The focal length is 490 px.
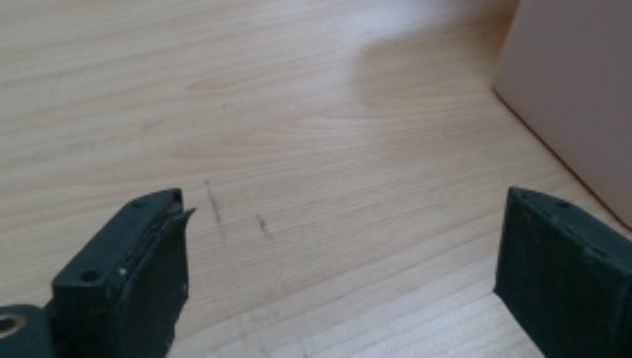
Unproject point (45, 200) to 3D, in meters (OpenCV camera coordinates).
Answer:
(-0.145, 0.011, 0.253)

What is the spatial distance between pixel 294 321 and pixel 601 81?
196 millimetres

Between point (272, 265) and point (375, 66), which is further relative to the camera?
point (375, 66)

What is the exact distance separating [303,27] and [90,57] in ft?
0.500

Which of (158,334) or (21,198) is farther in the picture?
(21,198)

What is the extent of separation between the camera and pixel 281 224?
0.252 metres

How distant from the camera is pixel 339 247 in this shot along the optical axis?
0.246 metres

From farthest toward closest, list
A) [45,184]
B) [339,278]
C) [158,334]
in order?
[45,184] > [339,278] > [158,334]

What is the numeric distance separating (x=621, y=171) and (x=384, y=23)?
0.637ft

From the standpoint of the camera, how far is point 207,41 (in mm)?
348

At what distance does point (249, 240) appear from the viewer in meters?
0.245

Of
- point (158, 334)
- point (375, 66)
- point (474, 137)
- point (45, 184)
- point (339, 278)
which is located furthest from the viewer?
point (375, 66)

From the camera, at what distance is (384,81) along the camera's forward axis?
330mm

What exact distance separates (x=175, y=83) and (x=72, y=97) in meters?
0.065

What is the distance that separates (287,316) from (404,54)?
0.700 ft

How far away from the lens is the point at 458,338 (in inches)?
8.62

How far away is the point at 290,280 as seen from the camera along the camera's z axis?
0.232 m

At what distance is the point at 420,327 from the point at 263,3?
0.905 ft

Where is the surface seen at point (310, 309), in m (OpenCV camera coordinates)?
(-0.003, 0.061, 0.223)

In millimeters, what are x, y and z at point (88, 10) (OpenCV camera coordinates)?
(-173, -129, 365)

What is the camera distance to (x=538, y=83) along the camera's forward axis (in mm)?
291

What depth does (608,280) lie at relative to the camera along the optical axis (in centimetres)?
7.3

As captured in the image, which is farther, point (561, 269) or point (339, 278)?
point (339, 278)
